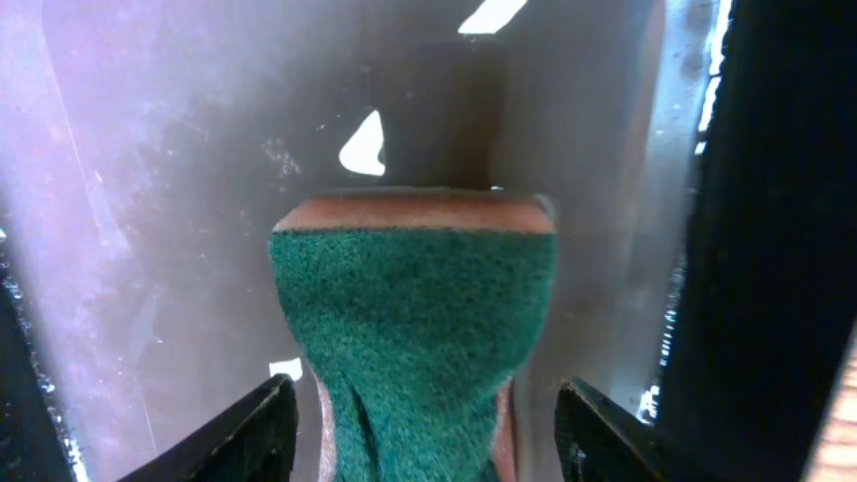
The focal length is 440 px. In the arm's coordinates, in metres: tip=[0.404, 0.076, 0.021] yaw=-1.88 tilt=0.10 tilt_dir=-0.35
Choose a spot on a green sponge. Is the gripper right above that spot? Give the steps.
Green sponge: at (415, 303)
Spot straight below the gripper: (423, 398)
Error right in the image ≈ -0.002 m
Error up in the image ≈ 0.026 m
Image right, in the arm's axes = (cos(yaw), sin(yaw)) = (cos(-1.88), sin(-1.88)) = (-0.304, -0.953)
Image up, in the arm's axes = (-sin(yaw), cos(yaw)) = (0.953, -0.304)
Move = error right × image right + error up × image up = -0.002 × (-0.304, -0.953) + 0.026 × (0.953, -0.304) = (0.025, -0.006) m
New position = tip + move = (0.404, 0.076) + (0.025, -0.006) = (0.429, 0.070) m
Distance to move = √(0.025² + (-0.006)²) = 0.026 m
Lined up (within 0.02 m)? 0.026 ≥ 0.02, so no
